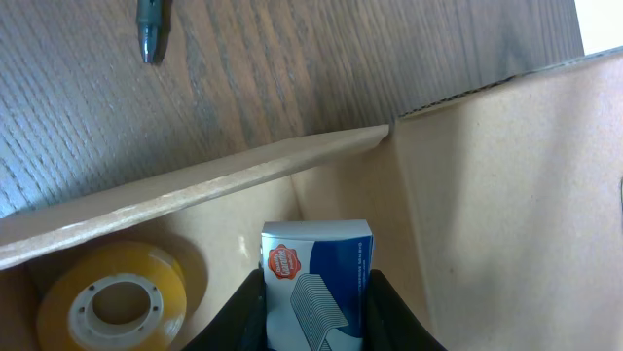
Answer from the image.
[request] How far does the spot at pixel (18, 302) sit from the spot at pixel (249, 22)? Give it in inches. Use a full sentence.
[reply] A straight line from the spot at pixel (249, 22) to the spot at pixel (18, 302) would be 6.3in long.
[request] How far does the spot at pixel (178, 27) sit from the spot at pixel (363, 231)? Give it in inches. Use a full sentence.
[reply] A straight line from the spot at pixel (363, 231) to the spot at pixel (178, 27) would be 5.5in long.
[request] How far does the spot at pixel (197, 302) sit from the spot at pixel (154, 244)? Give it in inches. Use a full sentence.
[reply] A straight line from the spot at pixel (154, 244) to the spot at pixel (197, 302) would be 1.5in long.
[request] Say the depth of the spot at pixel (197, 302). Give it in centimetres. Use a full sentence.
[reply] The z-distance from the camera to the spot at pixel (197, 302) is 16.7cm.
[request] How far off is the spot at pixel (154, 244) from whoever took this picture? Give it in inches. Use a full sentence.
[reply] Looking through the camera, the spot at pixel (154, 244) is about 6.1in away.
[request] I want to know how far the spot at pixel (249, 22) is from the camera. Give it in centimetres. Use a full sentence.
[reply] The spot at pixel (249, 22) sits 17.0cm from the camera.
